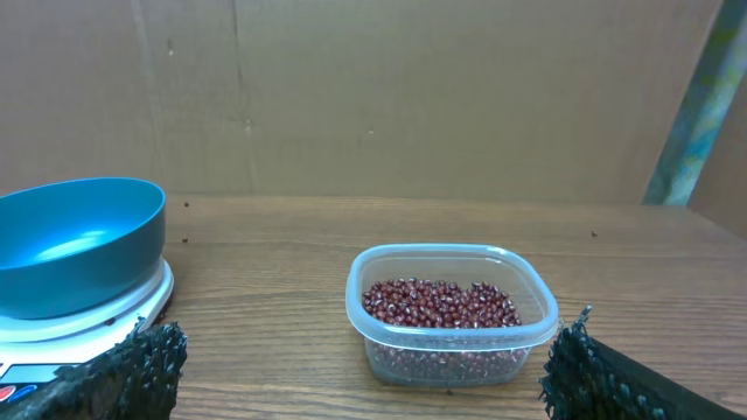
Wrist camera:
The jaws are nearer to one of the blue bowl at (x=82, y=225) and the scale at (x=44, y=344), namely the scale.
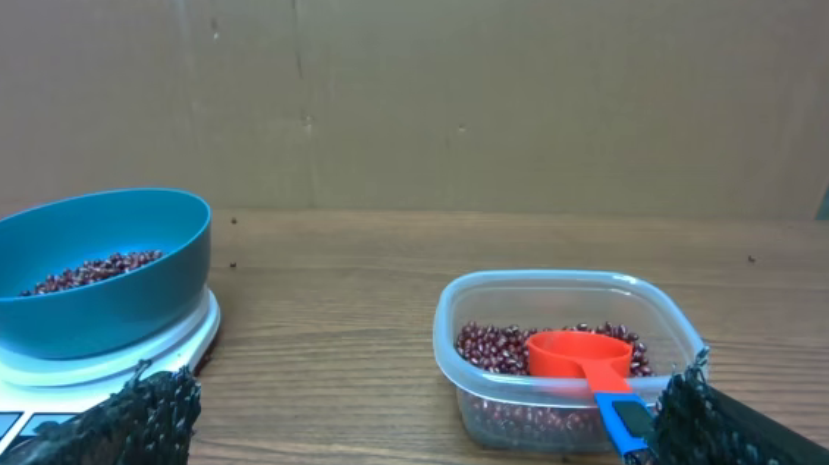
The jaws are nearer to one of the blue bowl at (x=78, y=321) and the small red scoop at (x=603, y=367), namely the small red scoop.
